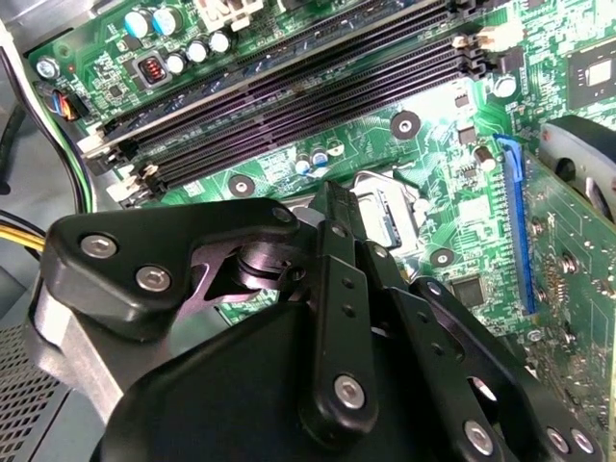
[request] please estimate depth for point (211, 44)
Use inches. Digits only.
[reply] 5.0
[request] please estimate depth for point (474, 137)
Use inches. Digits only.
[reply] 6.1
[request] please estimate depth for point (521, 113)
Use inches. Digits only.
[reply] 5.9
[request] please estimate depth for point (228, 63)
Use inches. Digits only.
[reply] 5.5
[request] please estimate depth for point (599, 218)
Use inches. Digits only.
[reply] 4.1
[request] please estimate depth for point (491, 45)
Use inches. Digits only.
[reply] 4.8
